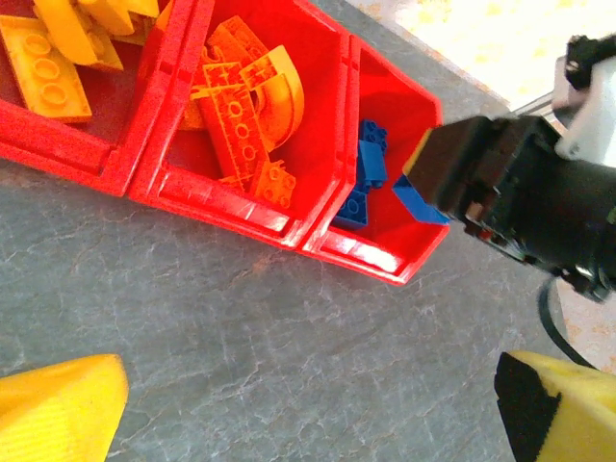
| camera depth of the point at 414,113 | 36.9 centimeters. |
| the point at 229,390 range from camera | 25.6 centimeters. |
| depth reading for the point at 497,340 | 47.1 centimeters. |
| the point at 368,443 depth estimate | 31.3 centimeters. |
| real distance the point at 503,340 to the point at 497,340 | 1.7 centimeters. |
| the point at 503,340 distance to camera | 48.0 centimeters. |
| the point at 26,32 depth beyond the point at 595,435 | 15.9 centimeters. |
